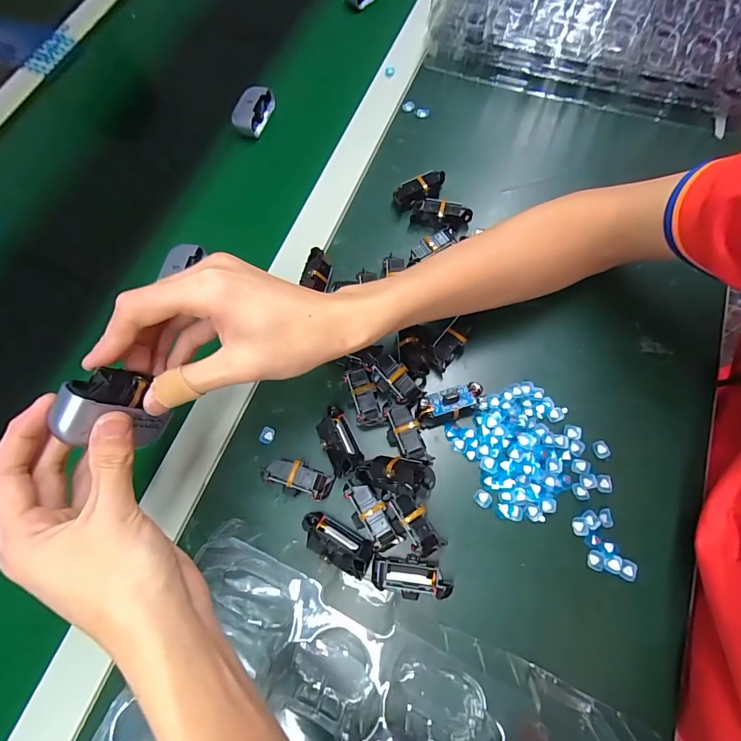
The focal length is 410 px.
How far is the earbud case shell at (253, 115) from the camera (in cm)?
45.2
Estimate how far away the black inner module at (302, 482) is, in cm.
30.6
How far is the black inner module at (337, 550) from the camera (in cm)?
28.3
